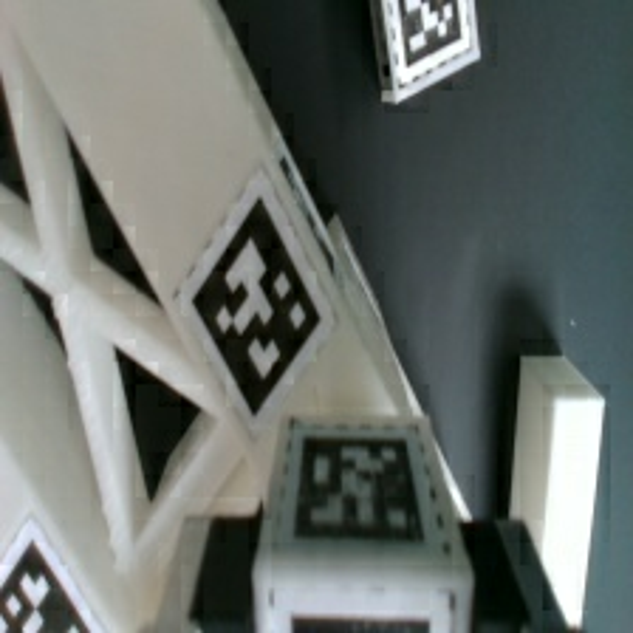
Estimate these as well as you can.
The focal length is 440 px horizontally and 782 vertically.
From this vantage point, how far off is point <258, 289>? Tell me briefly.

It's about 92 mm away.

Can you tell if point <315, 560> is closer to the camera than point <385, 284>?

Yes

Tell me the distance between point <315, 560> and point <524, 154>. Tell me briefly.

Approximately 164 mm.

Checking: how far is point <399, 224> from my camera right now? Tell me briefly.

Around 193 mm.

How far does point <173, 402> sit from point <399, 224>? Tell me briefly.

They're about 111 mm apart.

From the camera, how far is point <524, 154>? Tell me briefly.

Point <524, 154> sits about 189 mm away.

